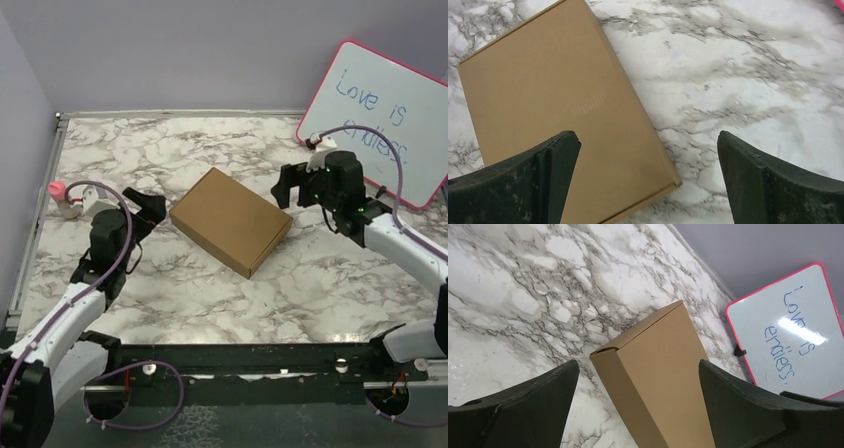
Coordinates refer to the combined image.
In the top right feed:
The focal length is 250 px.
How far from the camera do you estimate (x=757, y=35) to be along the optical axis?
30.4 centimetres

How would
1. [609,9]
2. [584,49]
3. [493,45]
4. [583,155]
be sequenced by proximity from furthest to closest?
[609,9] → [493,45] → [584,49] → [583,155]

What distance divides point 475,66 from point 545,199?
28.1 centimetres

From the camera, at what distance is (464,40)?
410mm

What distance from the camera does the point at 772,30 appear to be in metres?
0.301

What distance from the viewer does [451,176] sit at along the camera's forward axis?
0.361 meters

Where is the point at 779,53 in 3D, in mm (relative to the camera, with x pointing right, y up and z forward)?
(163, 71, 293)

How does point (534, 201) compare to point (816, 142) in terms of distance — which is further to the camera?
point (816, 142)

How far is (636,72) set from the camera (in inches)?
13.00

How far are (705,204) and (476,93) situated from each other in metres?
0.301

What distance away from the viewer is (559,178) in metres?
0.125

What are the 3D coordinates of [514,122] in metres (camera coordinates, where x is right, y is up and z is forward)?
(-0.149, -0.012, 0.283)

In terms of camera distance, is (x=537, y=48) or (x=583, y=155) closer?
(x=583, y=155)

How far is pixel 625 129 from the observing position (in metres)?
0.253

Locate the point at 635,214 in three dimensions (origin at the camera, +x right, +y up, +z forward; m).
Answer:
(-0.013, -0.121, 0.293)

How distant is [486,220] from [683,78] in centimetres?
26.9

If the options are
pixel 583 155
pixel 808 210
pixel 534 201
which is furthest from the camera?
pixel 583 155

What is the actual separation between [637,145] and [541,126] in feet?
0.360

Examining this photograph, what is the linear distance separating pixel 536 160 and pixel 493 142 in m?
0.223

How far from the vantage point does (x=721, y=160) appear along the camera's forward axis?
141 millimetres

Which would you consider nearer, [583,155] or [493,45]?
[583,155]

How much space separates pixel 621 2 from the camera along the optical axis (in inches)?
14.10

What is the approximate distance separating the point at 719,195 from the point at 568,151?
0.201 metres
